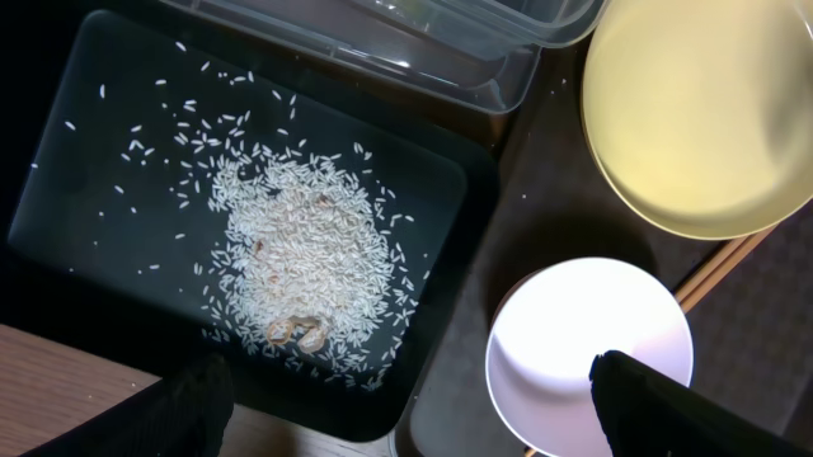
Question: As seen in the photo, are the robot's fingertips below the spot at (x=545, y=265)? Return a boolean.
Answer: true

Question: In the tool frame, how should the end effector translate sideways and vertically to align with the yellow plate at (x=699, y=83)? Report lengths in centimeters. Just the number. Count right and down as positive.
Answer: [19, -4]

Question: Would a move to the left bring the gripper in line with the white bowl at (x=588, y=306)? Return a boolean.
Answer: false

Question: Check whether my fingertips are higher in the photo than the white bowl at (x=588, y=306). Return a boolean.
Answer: false

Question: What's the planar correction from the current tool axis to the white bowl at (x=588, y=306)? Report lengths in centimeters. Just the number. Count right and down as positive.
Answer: [12, 10]

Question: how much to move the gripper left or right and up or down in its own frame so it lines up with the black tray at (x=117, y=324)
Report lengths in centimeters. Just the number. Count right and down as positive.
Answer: [-18, 9]

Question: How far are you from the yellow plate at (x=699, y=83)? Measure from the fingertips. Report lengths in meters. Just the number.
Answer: 0.29

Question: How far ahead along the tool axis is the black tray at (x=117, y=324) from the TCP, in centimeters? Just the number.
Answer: 13

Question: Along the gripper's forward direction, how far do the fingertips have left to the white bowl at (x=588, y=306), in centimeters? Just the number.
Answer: 16

